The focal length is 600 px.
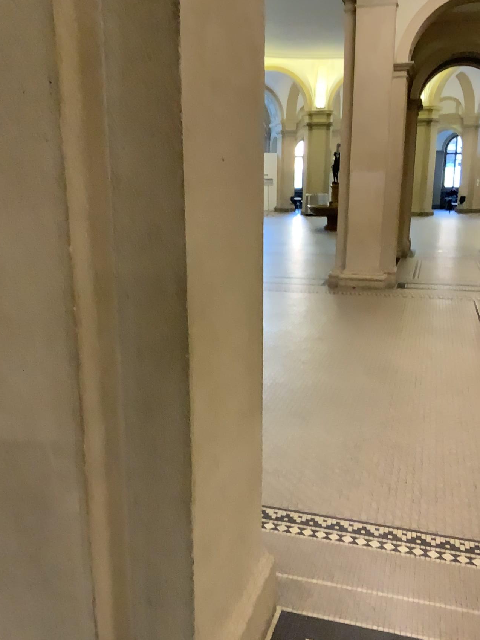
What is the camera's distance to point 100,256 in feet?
4.36

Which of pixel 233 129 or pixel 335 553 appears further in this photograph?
pixel 335 553

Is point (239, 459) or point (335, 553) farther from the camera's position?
point (335, 553)

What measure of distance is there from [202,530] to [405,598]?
3.80ft

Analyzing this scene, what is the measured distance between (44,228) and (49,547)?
0.75 m

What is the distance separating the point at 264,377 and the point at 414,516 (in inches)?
81.8

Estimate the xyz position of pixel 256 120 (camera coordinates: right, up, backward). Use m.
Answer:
(0.05, 0.58, -1.76)

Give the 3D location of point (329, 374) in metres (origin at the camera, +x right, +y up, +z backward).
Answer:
(0.73, -0.45, -4.93)

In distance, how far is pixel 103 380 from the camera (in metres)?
1.41

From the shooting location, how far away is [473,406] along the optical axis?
4.28m

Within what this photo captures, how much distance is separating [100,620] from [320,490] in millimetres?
1857

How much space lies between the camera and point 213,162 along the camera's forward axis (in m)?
1.52

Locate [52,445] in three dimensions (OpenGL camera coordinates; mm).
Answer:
(-421, -282, -1353)

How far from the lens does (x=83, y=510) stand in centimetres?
137

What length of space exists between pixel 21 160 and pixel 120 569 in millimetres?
1015

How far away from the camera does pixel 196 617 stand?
5.35 feet

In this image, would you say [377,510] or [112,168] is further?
[377,510]

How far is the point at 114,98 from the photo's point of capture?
132 centimetres

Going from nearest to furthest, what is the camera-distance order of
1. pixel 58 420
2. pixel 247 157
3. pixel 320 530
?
pixel 58 420 < pixel 247 157 < pixel 320 530

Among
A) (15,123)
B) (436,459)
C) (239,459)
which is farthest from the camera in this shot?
(436,459)

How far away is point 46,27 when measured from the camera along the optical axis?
1.16m

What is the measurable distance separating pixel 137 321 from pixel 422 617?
1.64 metres

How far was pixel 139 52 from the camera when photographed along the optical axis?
1279 millimetres
